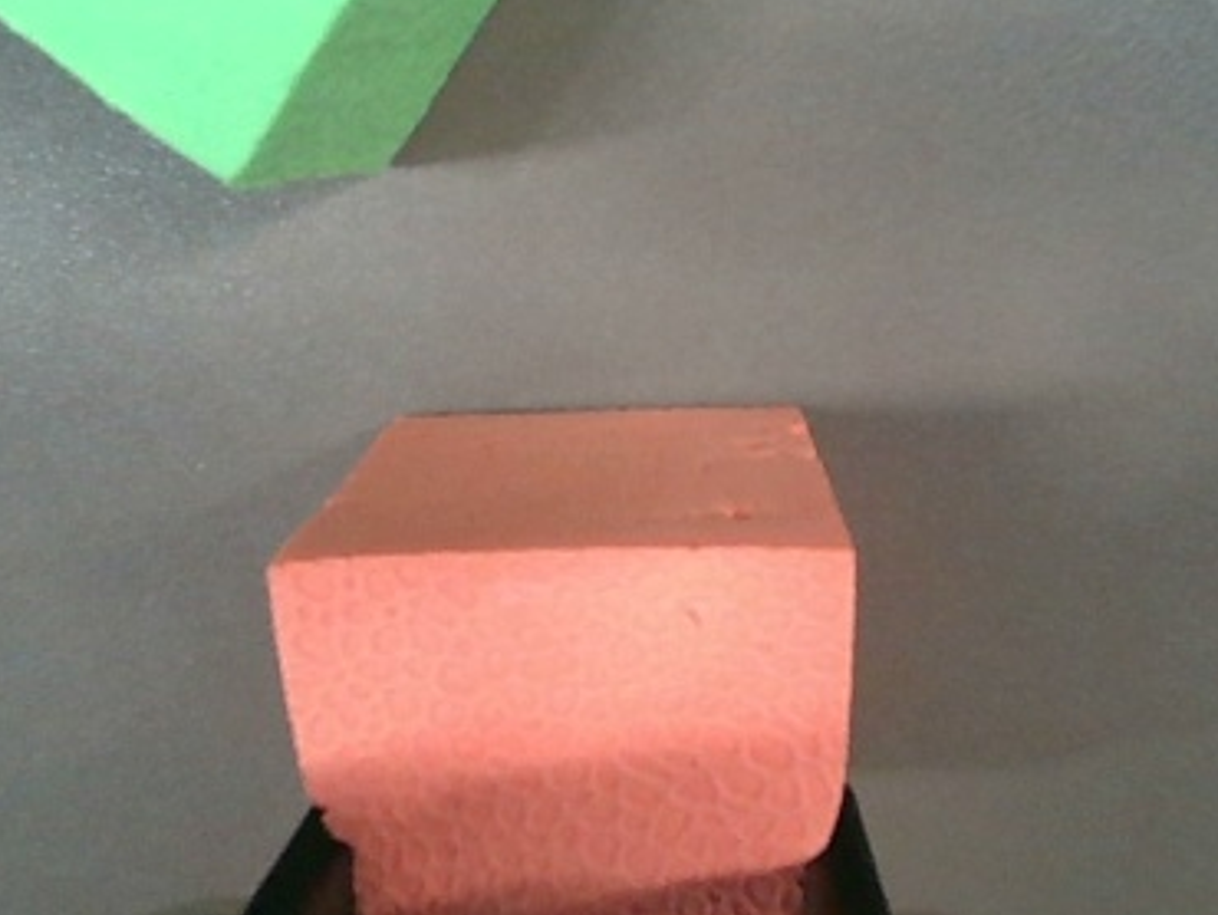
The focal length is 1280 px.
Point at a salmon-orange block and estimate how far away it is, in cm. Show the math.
Pixel: (567, 633)
Edges: (297, 743), (843, 733)
Size in the image = sqrt((843 - 297)^2 + (743 - 733)^2) = 546 px
True size ≈ 5.7 cm
Depth = focal length * true size / size in the image = 1280 * 5.7 / 546 = 13.4 cm
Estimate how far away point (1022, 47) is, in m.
0.18
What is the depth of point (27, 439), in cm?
19.3
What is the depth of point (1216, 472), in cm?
18.8
